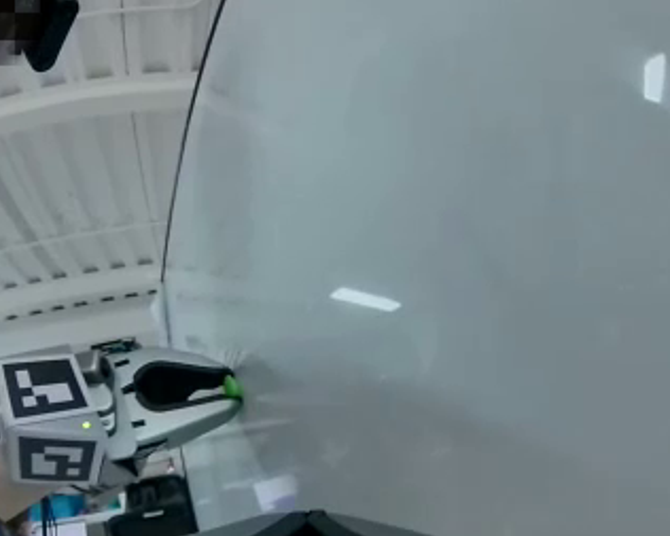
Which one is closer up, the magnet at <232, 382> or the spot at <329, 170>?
The spot at <329, 170> is closer to the camera.
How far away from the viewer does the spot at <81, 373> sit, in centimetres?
Estimated at 18.3 cm.
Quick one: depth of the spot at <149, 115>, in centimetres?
Around 173.3 cm.
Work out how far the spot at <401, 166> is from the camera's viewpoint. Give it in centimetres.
It's roughly 14.0 cm from the lens.
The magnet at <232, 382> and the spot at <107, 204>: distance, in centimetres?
That's roughly 244.1 cm.
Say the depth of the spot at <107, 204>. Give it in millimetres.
About 2073 mm.
